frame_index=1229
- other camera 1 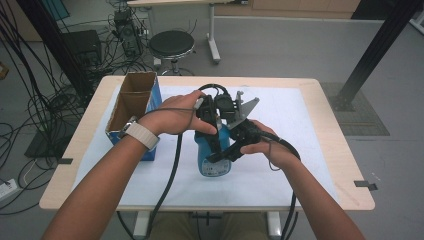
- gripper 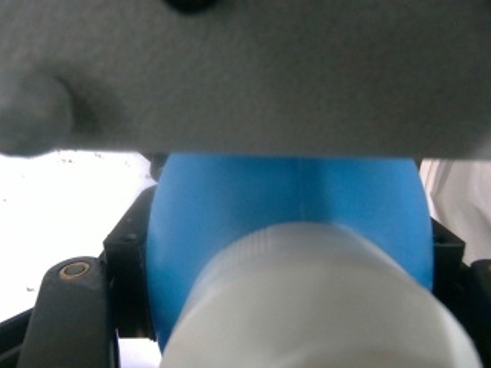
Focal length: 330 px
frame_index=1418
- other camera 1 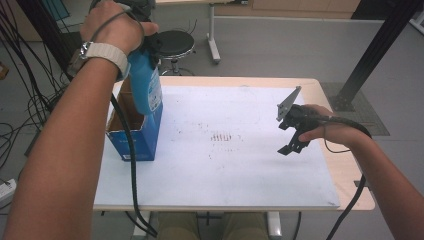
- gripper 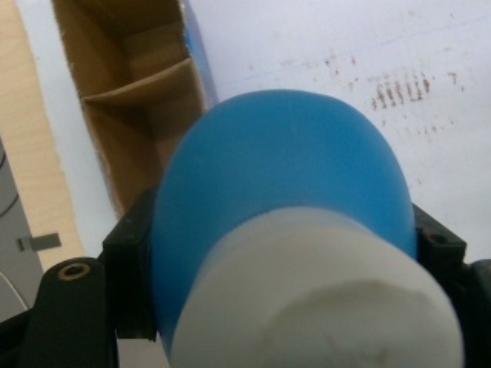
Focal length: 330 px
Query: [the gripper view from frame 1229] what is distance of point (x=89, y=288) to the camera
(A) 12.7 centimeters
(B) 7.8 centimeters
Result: (B)
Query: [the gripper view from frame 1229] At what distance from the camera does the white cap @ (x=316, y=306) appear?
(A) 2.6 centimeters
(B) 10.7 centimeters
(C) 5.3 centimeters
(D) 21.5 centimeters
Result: (C)
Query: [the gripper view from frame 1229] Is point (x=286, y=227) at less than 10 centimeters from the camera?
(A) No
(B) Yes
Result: (B)
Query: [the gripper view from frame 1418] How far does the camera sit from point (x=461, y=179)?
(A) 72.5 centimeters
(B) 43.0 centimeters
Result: (B)
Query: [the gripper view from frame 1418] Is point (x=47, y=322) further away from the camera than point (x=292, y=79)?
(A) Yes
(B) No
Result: (B)
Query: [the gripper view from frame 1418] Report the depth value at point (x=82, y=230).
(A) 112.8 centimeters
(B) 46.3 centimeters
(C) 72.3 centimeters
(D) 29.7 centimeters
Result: (B)
